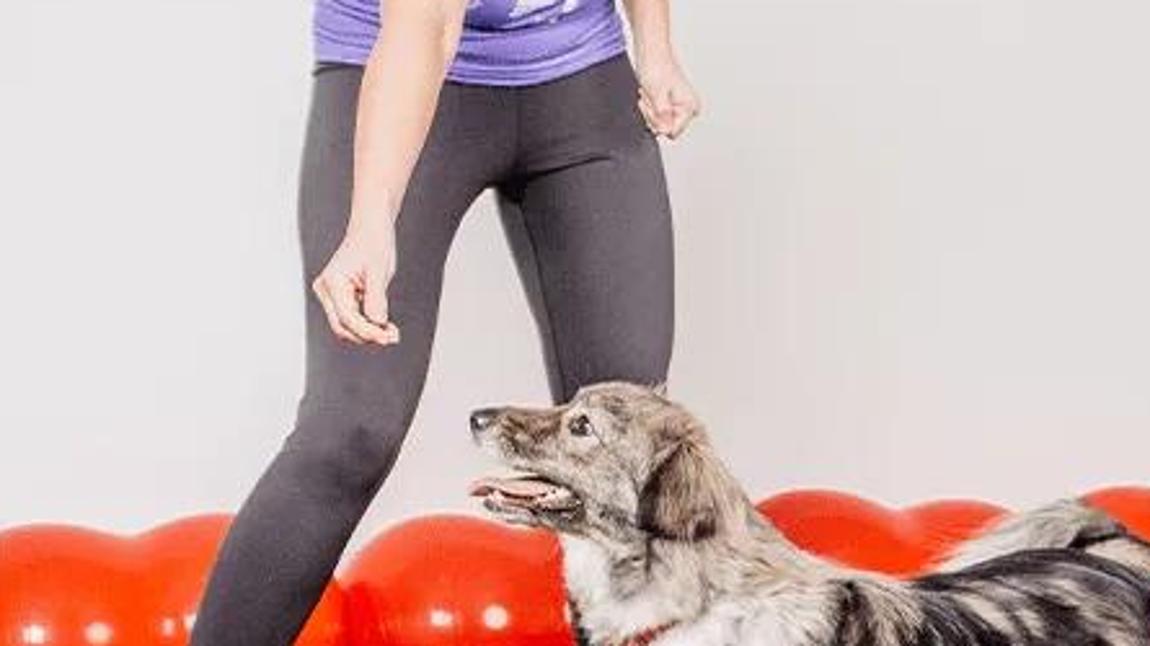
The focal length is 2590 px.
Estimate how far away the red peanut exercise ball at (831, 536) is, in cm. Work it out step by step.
Edges: (757, 505), (924, 556)
Real span ≈ 32.4 cm
Span in pixels = √((924 - 757)² + (556 - 505)²) = 175 px
Distance from the camera = focal length × real span / span in pixels = 2590 × 32.4 / 175 = 479.5 cm
